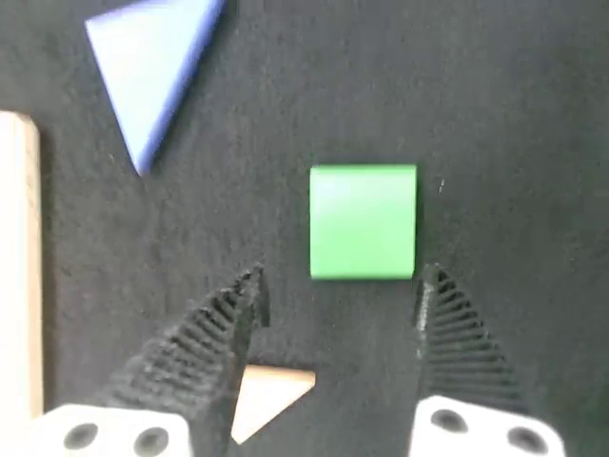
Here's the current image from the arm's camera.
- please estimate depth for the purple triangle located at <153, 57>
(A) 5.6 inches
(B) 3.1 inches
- A
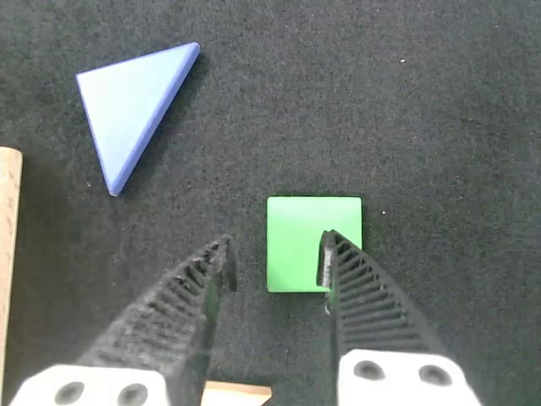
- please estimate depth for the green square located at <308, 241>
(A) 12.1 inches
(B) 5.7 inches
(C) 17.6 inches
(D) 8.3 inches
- B
